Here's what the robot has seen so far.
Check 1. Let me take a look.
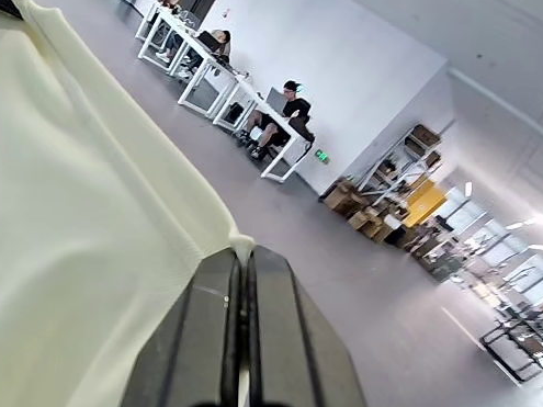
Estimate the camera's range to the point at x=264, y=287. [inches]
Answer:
2.8
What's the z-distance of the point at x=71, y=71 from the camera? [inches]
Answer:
6.2
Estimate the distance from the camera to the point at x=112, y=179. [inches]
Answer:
5.0
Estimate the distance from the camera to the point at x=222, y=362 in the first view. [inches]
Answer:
2.3
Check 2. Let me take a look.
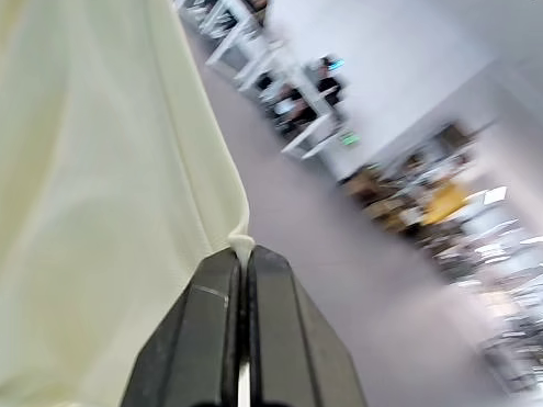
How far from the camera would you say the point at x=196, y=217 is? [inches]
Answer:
4.0
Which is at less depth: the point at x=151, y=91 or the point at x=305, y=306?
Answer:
point at x=305, y=306
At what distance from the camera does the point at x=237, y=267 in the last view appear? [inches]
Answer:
3.2
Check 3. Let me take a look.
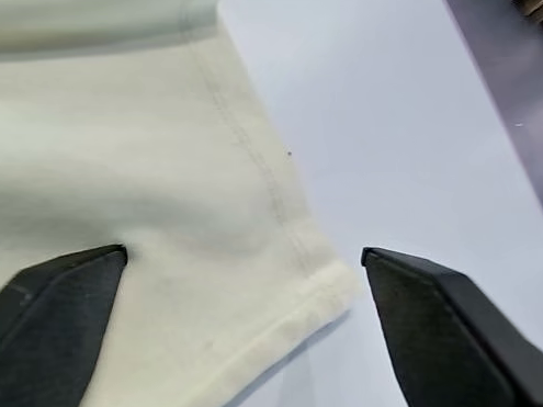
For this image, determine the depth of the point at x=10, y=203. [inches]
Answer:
3.2
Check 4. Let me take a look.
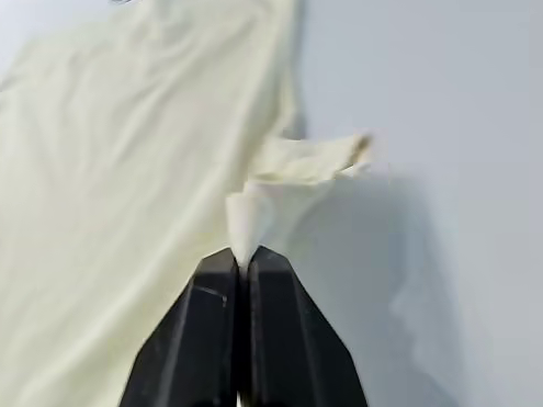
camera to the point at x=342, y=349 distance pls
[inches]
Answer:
2.4
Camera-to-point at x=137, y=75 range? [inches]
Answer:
10.5
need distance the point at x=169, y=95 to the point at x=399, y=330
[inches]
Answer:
8.4
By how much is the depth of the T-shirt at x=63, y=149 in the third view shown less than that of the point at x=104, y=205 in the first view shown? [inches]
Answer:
1.2
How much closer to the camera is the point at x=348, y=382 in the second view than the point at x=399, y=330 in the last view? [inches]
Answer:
2.7
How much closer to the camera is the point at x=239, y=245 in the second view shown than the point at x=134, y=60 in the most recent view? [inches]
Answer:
7.6
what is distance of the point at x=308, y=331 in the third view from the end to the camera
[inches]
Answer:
2.5
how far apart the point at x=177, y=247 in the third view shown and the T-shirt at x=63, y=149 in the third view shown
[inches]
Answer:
1.7
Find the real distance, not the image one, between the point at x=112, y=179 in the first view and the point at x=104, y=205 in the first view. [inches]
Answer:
0.4
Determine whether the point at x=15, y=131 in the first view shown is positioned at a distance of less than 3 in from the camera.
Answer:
No.
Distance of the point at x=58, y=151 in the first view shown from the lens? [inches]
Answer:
5.6
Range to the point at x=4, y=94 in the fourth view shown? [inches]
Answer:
12.5
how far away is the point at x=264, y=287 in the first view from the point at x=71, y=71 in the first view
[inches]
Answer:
5.9
